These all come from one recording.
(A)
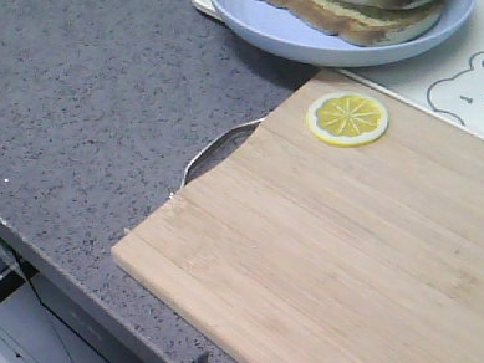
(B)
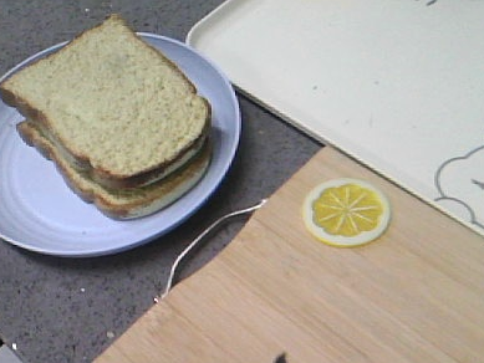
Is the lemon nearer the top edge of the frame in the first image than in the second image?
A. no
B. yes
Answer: B
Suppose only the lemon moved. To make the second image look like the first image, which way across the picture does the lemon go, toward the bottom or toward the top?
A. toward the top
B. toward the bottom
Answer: A
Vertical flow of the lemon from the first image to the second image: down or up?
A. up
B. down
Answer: B
